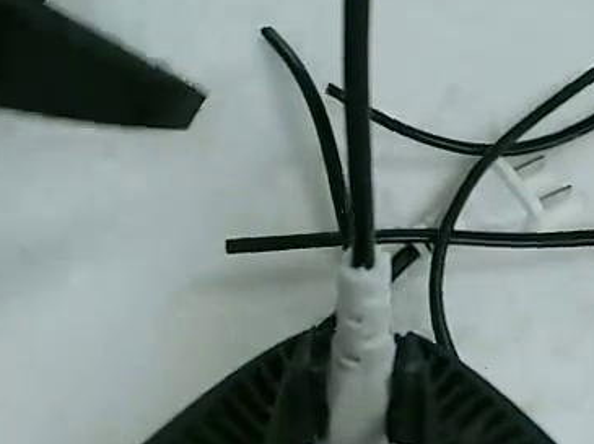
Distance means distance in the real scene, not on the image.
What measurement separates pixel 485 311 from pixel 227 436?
0.120 meters

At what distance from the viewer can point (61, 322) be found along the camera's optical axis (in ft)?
0.760

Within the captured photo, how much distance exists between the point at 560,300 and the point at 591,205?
1.37 inches

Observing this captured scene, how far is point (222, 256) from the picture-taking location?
0.234 metres

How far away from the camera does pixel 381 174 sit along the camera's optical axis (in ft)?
0.786

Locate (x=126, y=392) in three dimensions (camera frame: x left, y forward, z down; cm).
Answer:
(4.8, 21.5, 4.9)

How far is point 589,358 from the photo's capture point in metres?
0.194

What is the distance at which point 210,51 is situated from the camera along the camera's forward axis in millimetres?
282

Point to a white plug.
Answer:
[352,420]

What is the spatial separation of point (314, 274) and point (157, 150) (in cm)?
7.6

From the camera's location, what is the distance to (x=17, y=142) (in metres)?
0.275

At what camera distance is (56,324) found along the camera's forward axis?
0.760 feet

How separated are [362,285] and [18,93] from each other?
0.259ft

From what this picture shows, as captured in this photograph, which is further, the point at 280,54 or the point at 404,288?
the point at 280,54

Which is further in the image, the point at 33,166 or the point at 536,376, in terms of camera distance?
the point at 33,166

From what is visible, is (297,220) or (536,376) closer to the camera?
(536,376)

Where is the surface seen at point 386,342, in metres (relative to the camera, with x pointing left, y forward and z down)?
(-0.015, 0.120, 0.020)

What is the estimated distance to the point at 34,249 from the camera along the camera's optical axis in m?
0.248
